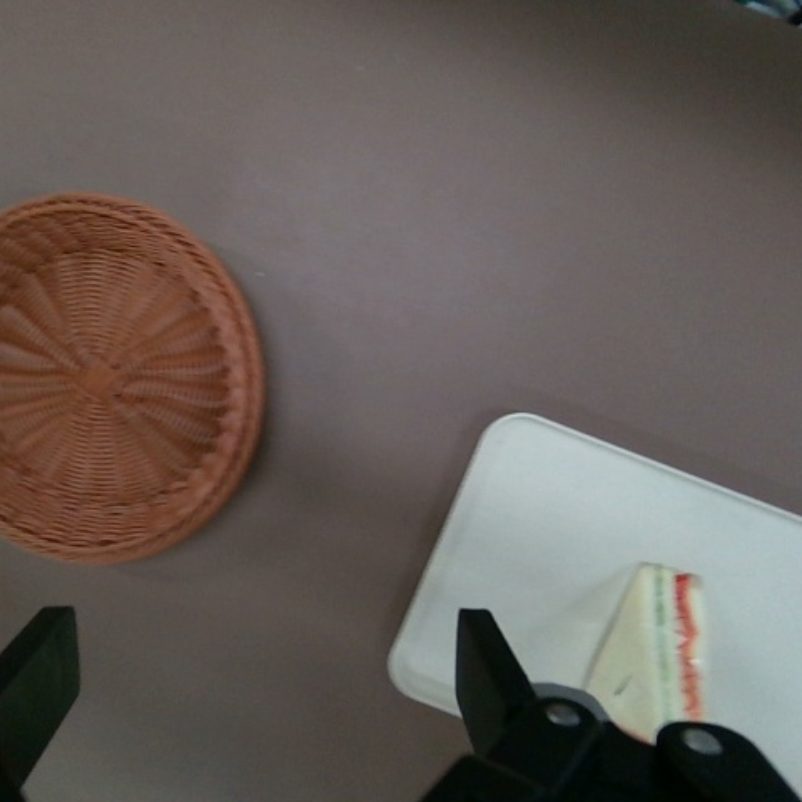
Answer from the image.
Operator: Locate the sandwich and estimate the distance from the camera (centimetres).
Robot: (x=652, y=652), 49.1 centimeters
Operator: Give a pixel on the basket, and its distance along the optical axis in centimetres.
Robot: (x=87, y=371), 55.0 centimeters
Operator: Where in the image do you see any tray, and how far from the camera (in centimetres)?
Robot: (x=533, y=537), 54.3 centimeters
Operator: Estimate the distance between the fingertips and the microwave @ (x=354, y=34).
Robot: no microwave in view
